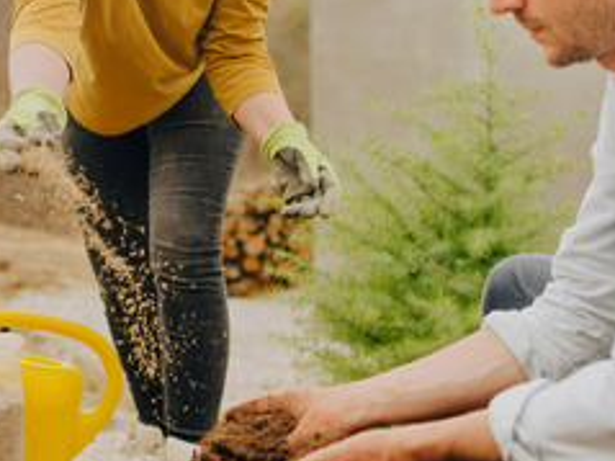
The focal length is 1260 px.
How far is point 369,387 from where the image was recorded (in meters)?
2.02

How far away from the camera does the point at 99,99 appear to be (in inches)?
125

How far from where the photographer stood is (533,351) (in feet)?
6.57

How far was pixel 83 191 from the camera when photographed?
338 cm

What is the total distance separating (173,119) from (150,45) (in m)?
0.23

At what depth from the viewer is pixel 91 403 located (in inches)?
224

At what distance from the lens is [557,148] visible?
6.70 meters

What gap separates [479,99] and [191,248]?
160cm

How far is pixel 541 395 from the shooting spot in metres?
1.64

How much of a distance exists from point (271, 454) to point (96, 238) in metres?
1.32

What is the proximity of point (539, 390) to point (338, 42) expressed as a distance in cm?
596

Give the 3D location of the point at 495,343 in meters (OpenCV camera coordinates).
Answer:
(0.30, 0.18, 2.02)

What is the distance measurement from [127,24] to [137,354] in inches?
36.2

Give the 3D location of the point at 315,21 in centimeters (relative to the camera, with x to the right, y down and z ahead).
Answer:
(4, -125, 759)

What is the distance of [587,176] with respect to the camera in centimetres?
640

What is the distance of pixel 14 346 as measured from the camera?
2.88m

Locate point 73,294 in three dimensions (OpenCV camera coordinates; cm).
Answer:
(-189, 52, 997)

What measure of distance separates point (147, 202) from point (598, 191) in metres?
1.60
